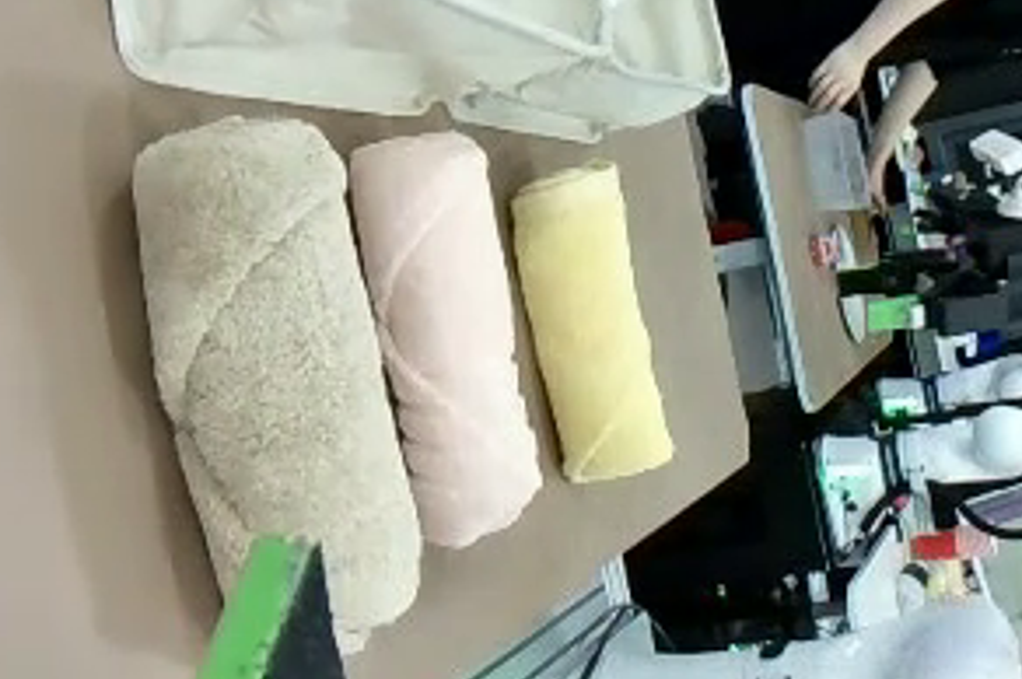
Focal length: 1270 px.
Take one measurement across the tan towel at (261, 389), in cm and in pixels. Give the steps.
True size ≈ 8.9 cm
Endpoints: (164, 410), (380, 364)
Size in pixels = sqrt((380 - 164)^2 + (410 - 364)^2) = 221 px
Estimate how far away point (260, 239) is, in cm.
46.6
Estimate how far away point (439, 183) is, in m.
0.648
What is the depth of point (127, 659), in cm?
43.4
